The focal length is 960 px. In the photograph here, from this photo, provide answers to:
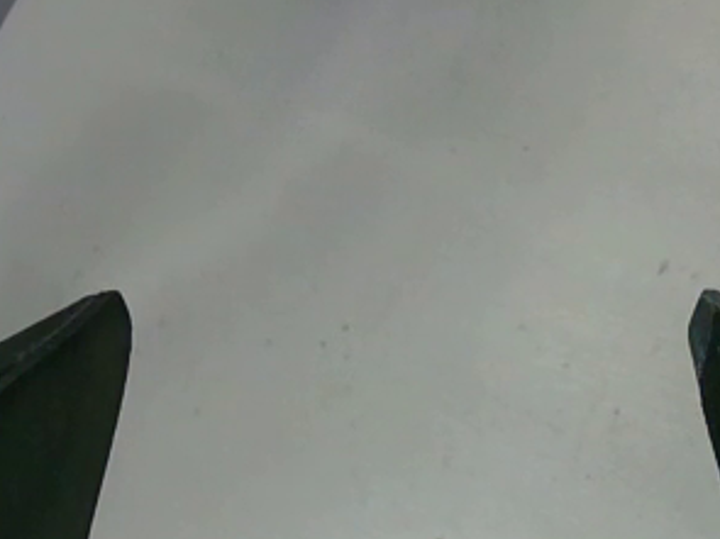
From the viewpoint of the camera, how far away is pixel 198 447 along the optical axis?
21.44 inches

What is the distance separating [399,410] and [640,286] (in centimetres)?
13.3

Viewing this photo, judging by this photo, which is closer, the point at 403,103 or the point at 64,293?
the point at 403,103

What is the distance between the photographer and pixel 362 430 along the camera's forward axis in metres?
0.490

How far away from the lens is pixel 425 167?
0.522 meters

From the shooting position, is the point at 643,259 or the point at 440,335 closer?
the point at 643,259

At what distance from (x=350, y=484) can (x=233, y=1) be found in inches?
13.96

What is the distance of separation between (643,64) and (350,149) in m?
0.175

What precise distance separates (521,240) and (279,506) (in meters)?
0.181

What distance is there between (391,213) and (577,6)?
0.151 metres

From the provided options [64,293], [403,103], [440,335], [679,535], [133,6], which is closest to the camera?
[679,535]

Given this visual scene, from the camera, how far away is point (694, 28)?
1.506 feet

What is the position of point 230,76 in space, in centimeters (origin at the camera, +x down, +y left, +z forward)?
(-12.9, 8.6, 63.7)

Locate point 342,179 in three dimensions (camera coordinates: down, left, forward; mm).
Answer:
(-52, 9, 552)

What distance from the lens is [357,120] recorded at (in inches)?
22.07

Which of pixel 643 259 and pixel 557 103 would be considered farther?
pixel 557 103

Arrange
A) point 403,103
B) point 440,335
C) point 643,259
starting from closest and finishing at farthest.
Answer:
point 643,259, point 440,335, point 403,103

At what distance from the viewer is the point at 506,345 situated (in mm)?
460

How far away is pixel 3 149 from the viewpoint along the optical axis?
754 millimetres

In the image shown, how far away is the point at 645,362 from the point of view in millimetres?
420

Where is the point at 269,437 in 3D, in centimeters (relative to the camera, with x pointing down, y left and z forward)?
(8.7, 4.7, 52.0)

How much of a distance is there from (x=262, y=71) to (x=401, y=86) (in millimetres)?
115

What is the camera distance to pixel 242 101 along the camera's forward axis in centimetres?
62.1
